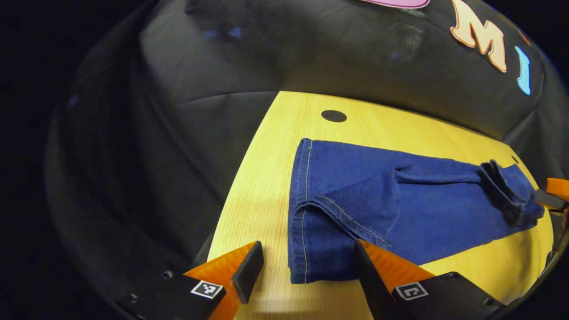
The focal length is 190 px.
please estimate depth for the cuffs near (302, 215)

0.172 m

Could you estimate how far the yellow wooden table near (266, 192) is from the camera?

0.209 m

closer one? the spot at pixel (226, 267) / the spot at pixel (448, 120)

the spot at pixel (226, 267)

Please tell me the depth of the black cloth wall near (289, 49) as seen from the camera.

0.359 m

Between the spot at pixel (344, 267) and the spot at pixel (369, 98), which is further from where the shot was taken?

the spot at pixel (369, 98)

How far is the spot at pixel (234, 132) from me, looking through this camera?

0.537 m

